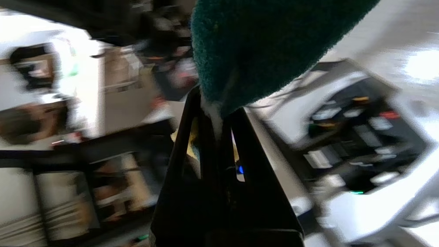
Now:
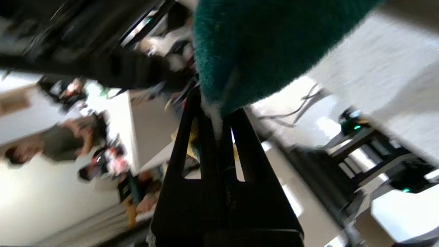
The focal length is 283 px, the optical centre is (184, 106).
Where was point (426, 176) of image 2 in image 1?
[371, 180]
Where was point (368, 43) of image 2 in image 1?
out of view
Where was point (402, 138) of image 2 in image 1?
[376, 74]
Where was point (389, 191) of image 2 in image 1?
[342, 193]
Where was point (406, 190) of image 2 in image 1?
[357, 192]
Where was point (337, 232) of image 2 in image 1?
[301, 193]
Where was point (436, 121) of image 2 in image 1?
[408, 52]
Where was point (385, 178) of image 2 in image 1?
[339, 180]
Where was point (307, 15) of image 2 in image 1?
on the gripper
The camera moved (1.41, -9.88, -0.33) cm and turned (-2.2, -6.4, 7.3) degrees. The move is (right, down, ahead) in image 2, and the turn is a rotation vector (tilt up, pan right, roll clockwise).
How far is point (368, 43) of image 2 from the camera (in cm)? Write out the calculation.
Same point in image 1: out of view, so can't triangulate
Estimated depth ≈ 25.8 cm
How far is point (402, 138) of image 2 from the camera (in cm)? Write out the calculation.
Same point in image 1: (376, 74)
Lens distortion: small
Corrected for the turn = (376, 74) rotated by (2.2, 6.4, -7.3) degrees = (421, 31)
Shift in y = 31 - 138 = -107 px
Pixels from centre = 31 - 106 = -75 px
Depth = (focal length · move down - pixels from centre · move ahead) / shift = (283 · (-9.88) - (-75) · (-0.33)) / (-107) = (-2796.04 - 24.75) / (-107) = -2820.79 / (-107) = 26.4 cm
